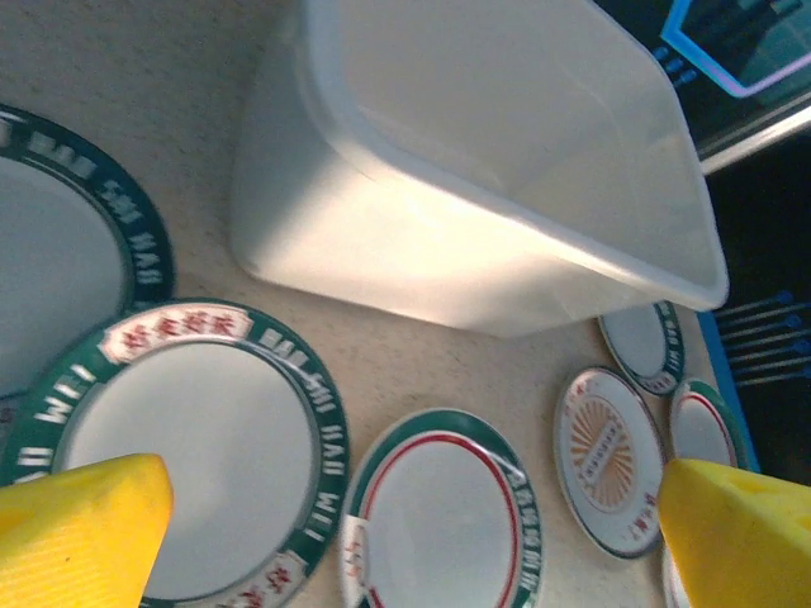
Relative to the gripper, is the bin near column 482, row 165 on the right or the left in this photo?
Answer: right
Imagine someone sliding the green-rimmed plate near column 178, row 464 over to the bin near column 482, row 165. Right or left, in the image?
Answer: right
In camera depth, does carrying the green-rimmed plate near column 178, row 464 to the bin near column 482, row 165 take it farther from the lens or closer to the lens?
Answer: farther
